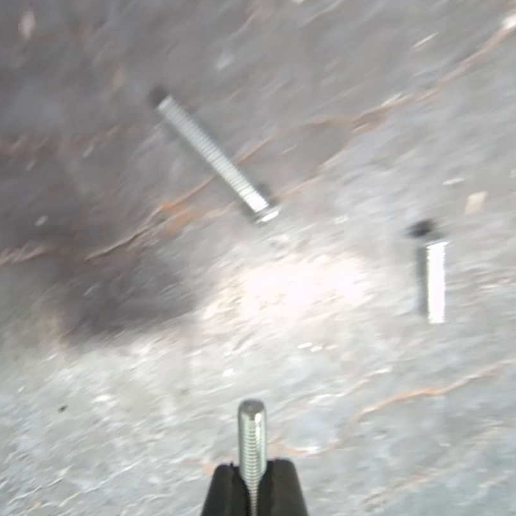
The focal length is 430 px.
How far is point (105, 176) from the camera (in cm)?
11.3
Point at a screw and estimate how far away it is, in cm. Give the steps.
Position in the image: (176, 115)
Edge pixels: (154, 94), (271, 218)
Size in the image = sqrt((271 - 154)^2 + (218 - 94)^2) = 170 px
Physical size ≈ 4.4 cm
Depth = focal length * physical size / size in the image = 430 * 4.4 / 170 = 11.1 cm
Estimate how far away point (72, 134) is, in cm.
10.8
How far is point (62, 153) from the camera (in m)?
0.109
